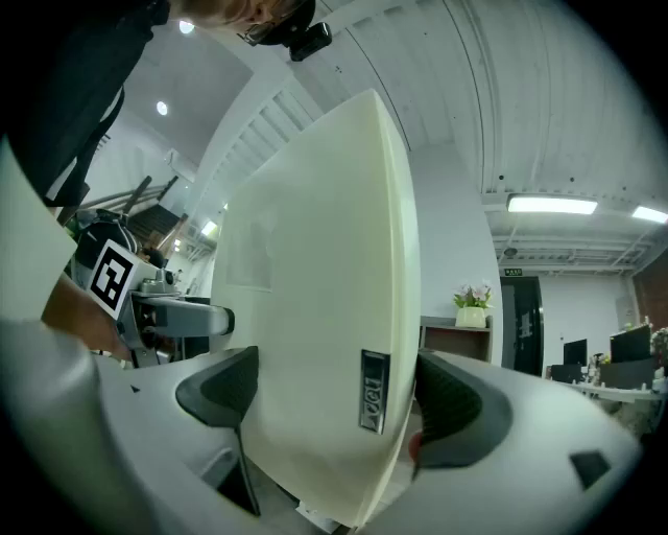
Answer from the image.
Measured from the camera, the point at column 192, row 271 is 435 cm away.
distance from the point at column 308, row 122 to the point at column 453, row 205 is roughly 155 cm
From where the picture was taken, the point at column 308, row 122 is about 127 cm away.
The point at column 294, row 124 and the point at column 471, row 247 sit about 191 cm from each other.
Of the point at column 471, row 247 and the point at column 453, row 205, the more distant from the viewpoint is the point at column 453, row 205.
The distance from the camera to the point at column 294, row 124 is 131 cm.
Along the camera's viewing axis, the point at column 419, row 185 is 105 cm out.
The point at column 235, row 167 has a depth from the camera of 195 cm.
